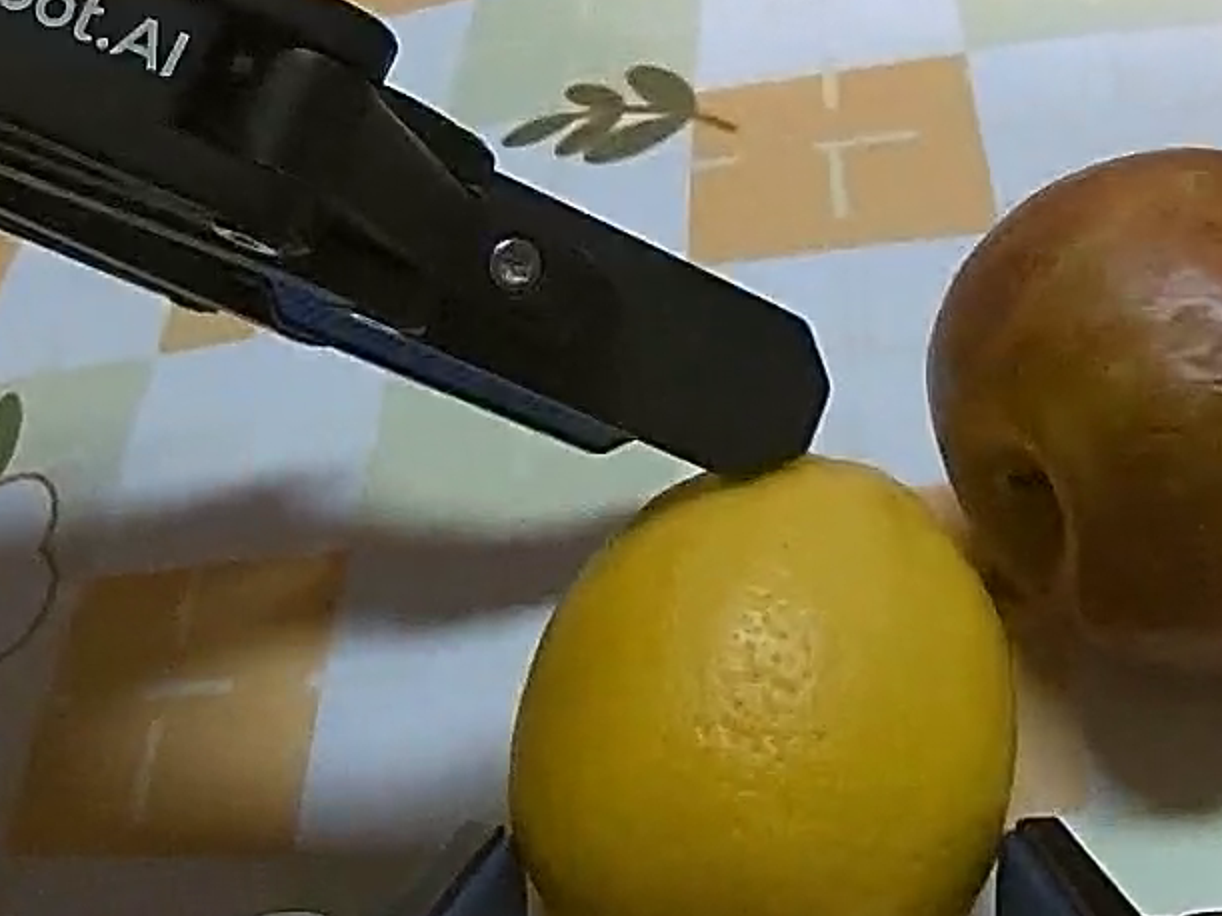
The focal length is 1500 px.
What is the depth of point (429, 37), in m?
0.330
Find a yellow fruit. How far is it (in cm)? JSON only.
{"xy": [769, 713], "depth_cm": 12.5}
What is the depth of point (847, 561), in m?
0.133
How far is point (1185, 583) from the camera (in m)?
0.157
